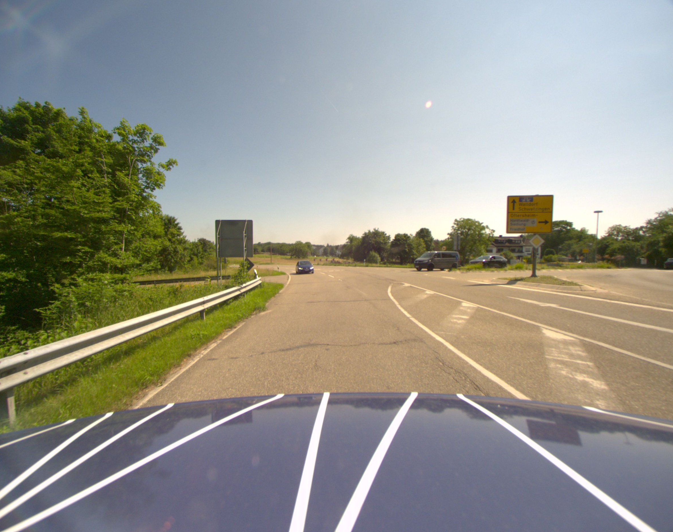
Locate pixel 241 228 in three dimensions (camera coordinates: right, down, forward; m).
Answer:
(-5.12, -2.00, 13.77)

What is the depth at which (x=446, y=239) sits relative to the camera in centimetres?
6160

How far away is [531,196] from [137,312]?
1738 cm

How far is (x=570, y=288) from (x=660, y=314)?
400 cm

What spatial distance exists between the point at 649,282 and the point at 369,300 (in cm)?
1495

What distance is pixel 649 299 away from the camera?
8.61m

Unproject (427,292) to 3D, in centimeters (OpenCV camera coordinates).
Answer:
(386, 115, 1129)

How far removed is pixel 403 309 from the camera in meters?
8.03

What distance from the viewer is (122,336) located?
12.0 ft

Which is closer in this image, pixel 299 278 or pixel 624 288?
pixel 624 288

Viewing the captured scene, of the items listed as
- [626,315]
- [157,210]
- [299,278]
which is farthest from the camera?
[299,278]

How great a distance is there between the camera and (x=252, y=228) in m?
13.8

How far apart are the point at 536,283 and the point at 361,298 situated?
827 centimetres

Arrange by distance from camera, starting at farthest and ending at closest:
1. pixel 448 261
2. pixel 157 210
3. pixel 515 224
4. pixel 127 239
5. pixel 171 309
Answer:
pixel 448 261, pixel 515 224, pixel 157 210, pixel 127 239, pixel 171 309

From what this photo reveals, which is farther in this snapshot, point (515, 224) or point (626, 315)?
point (515, 224)

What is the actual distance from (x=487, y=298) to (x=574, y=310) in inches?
98.1

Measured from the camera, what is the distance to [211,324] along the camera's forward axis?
6.10m

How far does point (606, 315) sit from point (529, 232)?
868 centimetres

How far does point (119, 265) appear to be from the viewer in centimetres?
994

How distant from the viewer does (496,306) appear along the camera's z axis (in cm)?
814

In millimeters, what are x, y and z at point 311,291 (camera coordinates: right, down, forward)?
(-1395, 1368, 13963)

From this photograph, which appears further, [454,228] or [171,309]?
[454,228]

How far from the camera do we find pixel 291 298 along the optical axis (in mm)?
11469
